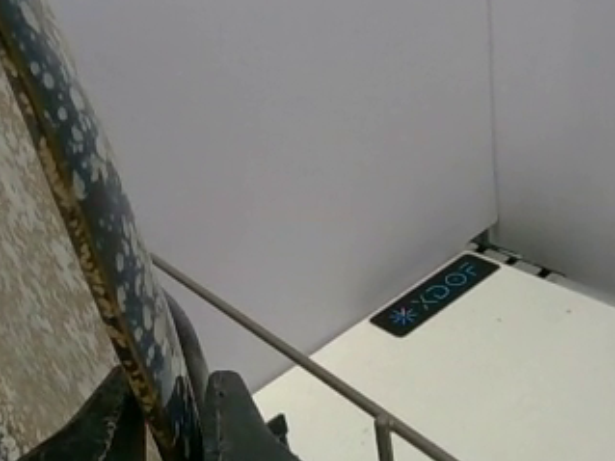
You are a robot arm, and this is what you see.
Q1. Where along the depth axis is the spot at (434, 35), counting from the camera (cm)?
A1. Close to 53.5 cm.

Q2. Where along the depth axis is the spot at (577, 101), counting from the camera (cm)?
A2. Close to 55.0 cm.

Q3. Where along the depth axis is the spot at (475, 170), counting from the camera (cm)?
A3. Close to 61.4 cm.

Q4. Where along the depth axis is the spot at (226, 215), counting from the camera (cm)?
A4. Close to 47.2 cm.

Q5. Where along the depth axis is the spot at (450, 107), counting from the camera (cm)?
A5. Close to 57.0 cm.

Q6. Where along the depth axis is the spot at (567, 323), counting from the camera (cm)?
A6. Close to 52.6 cm.

